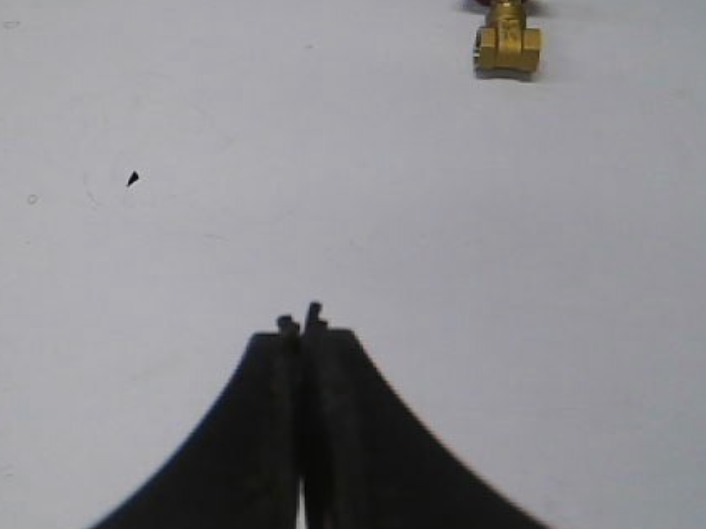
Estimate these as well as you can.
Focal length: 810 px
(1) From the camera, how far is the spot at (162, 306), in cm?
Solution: I'd say 38.0 cm.
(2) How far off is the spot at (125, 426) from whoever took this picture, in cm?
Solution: Maybe 34.7 cm.
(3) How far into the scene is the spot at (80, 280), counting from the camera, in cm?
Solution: 38.4 cm.
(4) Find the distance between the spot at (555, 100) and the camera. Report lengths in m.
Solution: Roughly 0.468 m from the viewpoint.
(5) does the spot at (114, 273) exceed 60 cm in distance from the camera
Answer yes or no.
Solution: No.
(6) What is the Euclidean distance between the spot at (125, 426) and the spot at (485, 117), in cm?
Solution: About 25.3 cm apart.
